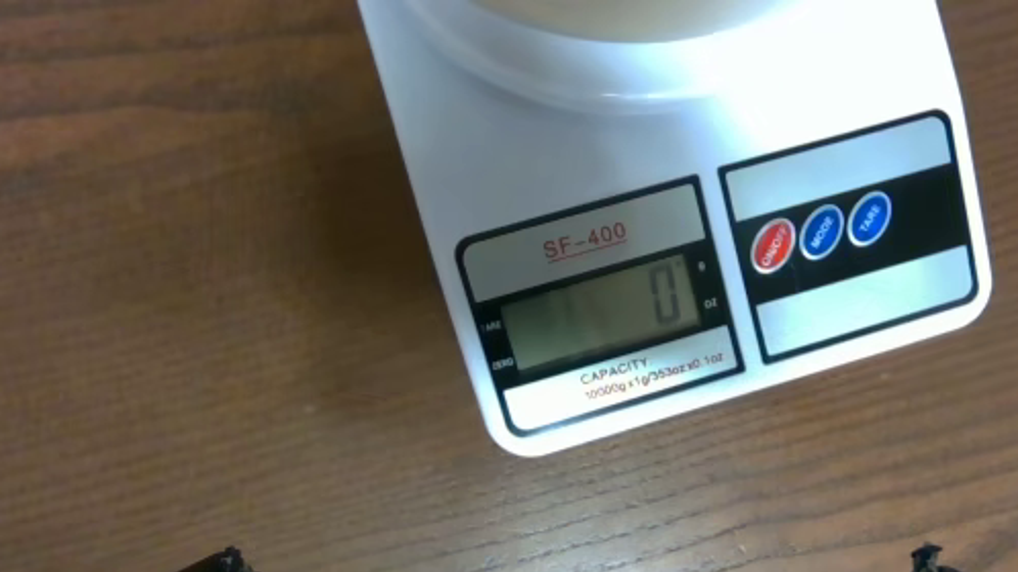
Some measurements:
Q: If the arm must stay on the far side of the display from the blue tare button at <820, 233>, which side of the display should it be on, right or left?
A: left
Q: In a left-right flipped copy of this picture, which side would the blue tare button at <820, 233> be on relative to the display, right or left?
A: left
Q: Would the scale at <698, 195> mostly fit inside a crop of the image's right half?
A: yes
